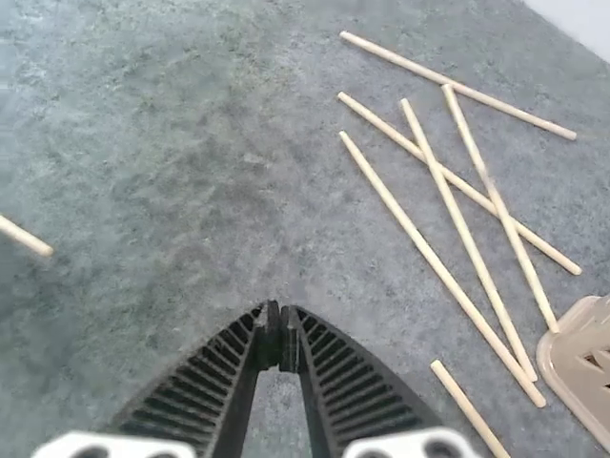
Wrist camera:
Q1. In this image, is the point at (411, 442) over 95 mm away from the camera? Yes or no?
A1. No.

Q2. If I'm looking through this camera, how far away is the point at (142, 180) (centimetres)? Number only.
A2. 24.5

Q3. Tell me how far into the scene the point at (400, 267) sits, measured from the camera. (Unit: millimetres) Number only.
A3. 249

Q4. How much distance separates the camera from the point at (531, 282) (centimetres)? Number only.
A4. 25.4

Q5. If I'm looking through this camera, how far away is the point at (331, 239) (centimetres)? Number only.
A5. 24.9

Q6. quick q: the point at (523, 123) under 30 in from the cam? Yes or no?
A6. Yes.

